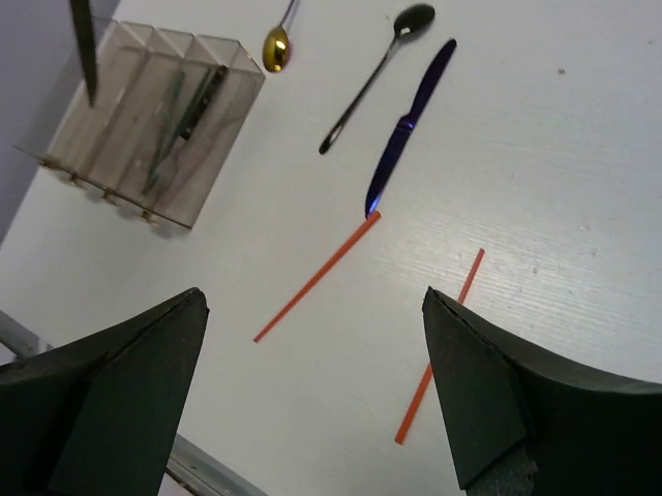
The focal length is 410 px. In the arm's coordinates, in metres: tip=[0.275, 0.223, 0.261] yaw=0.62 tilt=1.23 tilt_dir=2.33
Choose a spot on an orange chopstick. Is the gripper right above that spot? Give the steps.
Orange chopstick: pixel (417, 400)
Where the gripper would land: (424, 350)
Offset right in the picture ≈ -0.010 m
Offset up in the picture ≈ -0.043 m
Picture right, in the arm's axes = (cos(yaw), sin(yaw)) = (cos(0.62), sin(0.62)) = (0.814, 0.581)
Picture up, in the arm's axes = (-sin(yaw), cos(yaw)) = (-0.581, 0.814)
Move = offset right · picture right + offset up · picture up = -0.010 · (0.814, 0.581) + (-0.043) · (-0.581, 0.814) = (0.017, -0.041) m
Target = tip + move = (0.275, 0.223) + (0.017, -0.041) = (0.292, 0.182) m
Distance to move = √(0.017² + (-0.041)²) = 0.044 m
Lined up (within 0.02 m)? 0.044 ≥ 0.02, so no
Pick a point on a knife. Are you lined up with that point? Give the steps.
Knife: pixel (389, 159)
Where the gripper would land: (424, 350)
Offset right in the picture ≈ -0.023 m
Offset up in the picture ≈ 0.195 m
Picture right, in the arm's axes = (cos(yaw), sin(yaw)) = (cos(0.62), sin(0.62)) = (0.814, 0.581)
Picture up, in the arm's axes = (-sin(yaw), cos(yaw)) = (-0.581, 0.814)
Move = offset right · picture right + offset up · picture up = -0.023 · (0.814, 0.581) + 0.195 · (-0.581, 0.814) = (-0.132, 0.145) m
Target = tip + move = (0.275, 0.223) + (-0.132, 0.145) = (0.143, 0.368) m
Distance to move = √((-0.132)² + 0.145²) = 0.196 m
Lined up (within 0.02 m)? 0.196 ≥ 0.02, so no
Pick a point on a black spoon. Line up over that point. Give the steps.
Black spoon: pixel (415, 18)
Where the gripper would land: (424, 350)
Offset right in the picture ≈ 0.017 m, after correcting for the viewing angle (in raw pixels, the point is left of the landing spot)
Offset up in the picture ≈ 0.360 m
Picture right, in the arm's axes = (cos(yaw), sin(yaw)) = (cos(0.62), sin(0.62)) = (0.814, 0.581)
Picture up, in the arm's axes = (-sin(yaw), cos(yaw)) = (-0.581, 0.814)
Move = offset right · picture right + offset up · picture up = 0.017 · (0.814, 0.581) + 0.360 · (-0.581, 0.814) = (-0.195, 0.303) m
Target = tip + move = (0.275, 0.223) + (-0.195, 0.303) = (0.080, 0.526) m
Distance to move = √((-0.195)² + 0.303²) = 0.360 m
Lined up before moving (within 0.02 m)? 0.360 ≥ 0.02, so no
